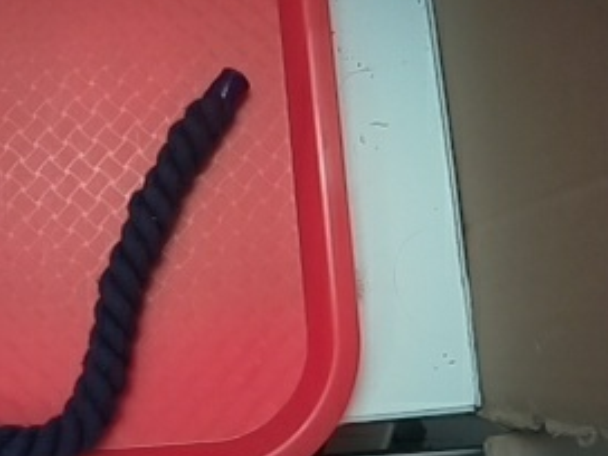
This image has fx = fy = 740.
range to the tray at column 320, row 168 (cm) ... 28.8
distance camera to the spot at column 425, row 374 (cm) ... 29.5
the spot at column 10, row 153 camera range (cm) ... 28.4
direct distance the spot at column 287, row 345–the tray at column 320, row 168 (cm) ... 6.9
